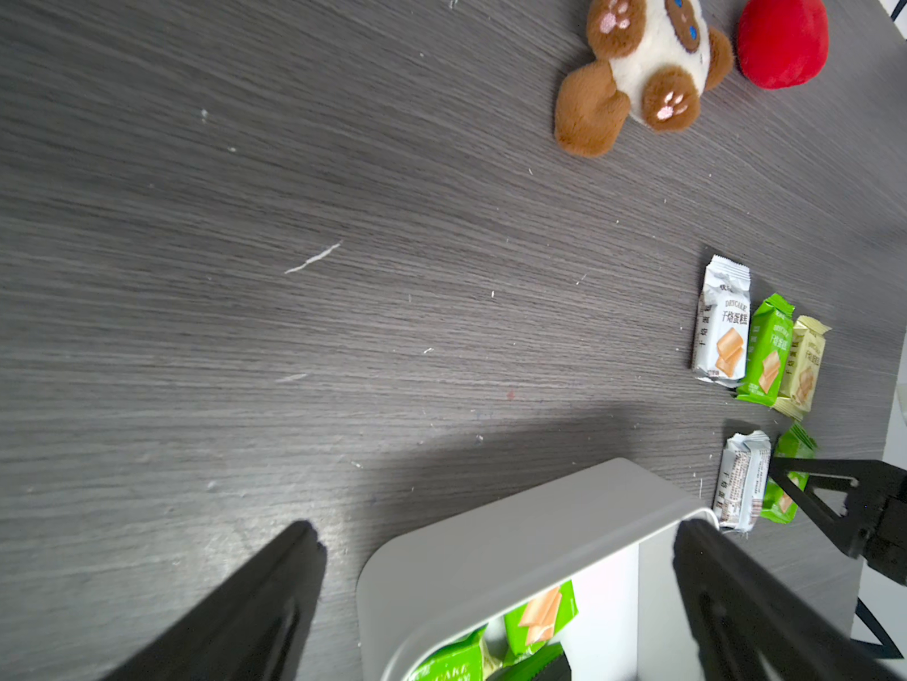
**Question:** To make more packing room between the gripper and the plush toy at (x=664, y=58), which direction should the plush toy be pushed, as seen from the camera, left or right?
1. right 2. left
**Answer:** 1

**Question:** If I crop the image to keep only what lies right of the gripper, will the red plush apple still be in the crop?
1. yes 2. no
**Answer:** 1

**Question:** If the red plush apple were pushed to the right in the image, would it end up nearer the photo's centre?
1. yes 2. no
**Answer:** 2

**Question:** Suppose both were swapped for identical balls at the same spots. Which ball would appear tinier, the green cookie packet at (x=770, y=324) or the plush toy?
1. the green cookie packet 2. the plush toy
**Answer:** 1

